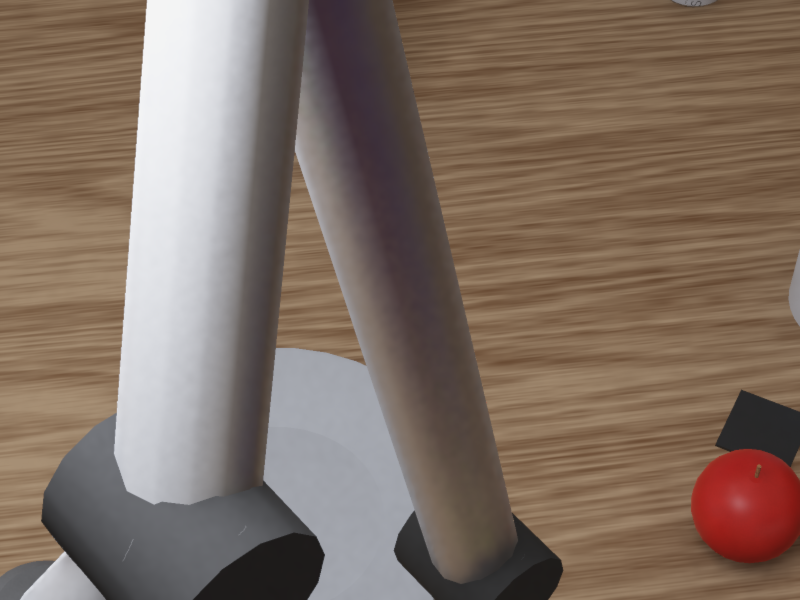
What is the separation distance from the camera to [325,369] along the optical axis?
3.980 ft

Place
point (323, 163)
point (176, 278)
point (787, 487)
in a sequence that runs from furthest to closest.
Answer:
point (787, 487) > point (323, 163) > point (176, 278)

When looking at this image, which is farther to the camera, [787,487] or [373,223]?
[787,487]

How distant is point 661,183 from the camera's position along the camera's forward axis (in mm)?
1344

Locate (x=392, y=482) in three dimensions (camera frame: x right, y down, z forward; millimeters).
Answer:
(-5, 113, 1171)

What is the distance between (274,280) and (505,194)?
0.832 m

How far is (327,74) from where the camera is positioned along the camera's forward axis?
0.566m

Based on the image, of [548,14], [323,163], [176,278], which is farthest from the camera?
[548,14]

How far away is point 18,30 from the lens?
1.440 meters

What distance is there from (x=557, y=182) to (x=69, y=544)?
849 millimetres

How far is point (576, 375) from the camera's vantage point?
48.59 inches

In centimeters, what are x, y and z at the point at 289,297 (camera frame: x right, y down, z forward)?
(-7.4, -0.2, 127.4)

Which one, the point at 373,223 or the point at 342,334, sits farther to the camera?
the point at 342,334

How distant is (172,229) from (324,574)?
0.660 m

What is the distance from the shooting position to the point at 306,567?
53.6 cm

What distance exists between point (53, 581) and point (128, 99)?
874 millimetres

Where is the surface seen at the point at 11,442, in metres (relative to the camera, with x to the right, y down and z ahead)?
(-0.246, 0.090, 1.197)

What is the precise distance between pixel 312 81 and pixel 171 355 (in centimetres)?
10.8

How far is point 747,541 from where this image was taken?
1105mm

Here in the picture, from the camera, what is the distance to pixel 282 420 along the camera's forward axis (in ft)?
3.945

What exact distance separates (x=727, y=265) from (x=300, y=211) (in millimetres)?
298

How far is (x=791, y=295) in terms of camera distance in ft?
4.160

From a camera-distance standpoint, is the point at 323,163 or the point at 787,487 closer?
the point at 323,163
